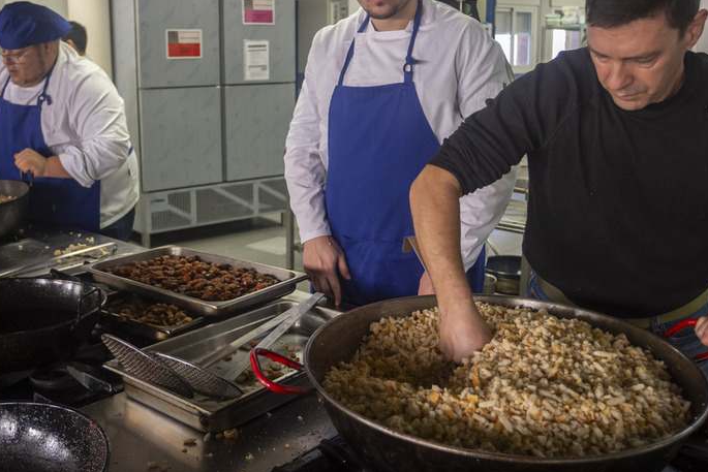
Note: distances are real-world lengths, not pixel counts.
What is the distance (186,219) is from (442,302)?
5.44 meters

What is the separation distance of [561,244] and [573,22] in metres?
6.29

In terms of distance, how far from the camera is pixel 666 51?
51.8 inches

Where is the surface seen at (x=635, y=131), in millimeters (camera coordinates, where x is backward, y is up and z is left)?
(-1562, 222, -594)

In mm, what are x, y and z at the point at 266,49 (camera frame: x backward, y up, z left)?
(-6603, 1725, 810)

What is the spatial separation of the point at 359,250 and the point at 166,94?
4324 mm

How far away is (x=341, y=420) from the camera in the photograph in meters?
0.97

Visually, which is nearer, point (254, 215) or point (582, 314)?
point (582, 314)

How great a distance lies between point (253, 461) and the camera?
1203mm

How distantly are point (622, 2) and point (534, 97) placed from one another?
0.35 metres

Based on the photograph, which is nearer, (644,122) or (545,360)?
(545,360)

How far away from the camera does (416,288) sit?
7.37 ft

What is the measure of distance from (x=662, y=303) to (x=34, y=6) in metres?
2.40

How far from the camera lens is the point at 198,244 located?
6.53 m

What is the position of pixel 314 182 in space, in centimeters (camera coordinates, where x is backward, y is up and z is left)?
(-236, 18, 13)

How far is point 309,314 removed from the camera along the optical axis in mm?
1760

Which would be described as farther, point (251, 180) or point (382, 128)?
point (251, 180)

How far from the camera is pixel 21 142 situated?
2.90 metres

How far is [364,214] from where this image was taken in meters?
2.23

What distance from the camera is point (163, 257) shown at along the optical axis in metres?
2.24

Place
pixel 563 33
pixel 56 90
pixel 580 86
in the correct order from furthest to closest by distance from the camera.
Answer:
pixel 563 33 → pixel 56 90 → pixel 580 86

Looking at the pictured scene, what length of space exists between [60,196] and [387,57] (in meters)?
1.46

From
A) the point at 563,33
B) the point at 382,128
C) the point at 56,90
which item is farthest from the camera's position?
the point at 563,33
